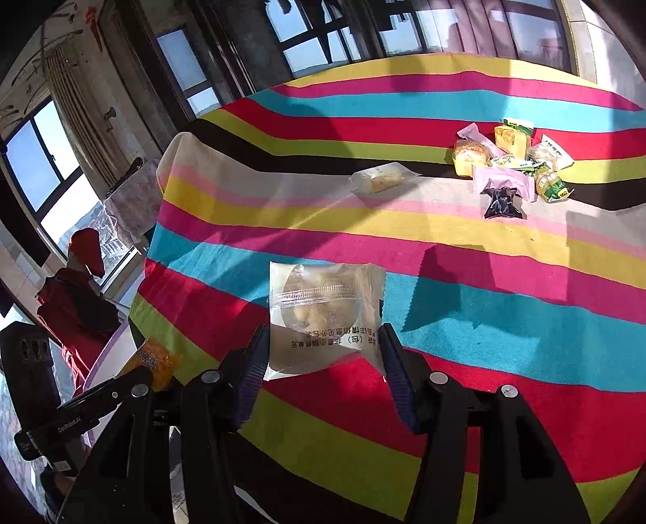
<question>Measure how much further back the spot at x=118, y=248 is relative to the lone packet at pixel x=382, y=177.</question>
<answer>approx. 181.7 cm</answer>
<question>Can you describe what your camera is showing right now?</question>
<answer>A translucent wrapped packet sits between two black gripper fingers over a brightly striped cloth, with a group of small wrapped items farther back and windows behind.</answer>
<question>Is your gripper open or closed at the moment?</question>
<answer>My gripper is open, with a gap between its two fingers.</answer>
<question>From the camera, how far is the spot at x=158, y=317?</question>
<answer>approx. 28.4 cm</answer>
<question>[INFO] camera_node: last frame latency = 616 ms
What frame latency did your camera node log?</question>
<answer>The logged frame latency was 616 ms.</answer>
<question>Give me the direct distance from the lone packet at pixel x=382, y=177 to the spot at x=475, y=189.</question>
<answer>approx. 12.1 cm</answer>
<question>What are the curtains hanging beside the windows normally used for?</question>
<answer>They are used to block or soften light coming through a window and to give privacy.</answer>
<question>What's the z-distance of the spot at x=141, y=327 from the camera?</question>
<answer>approx. 28.5 cm</answer>
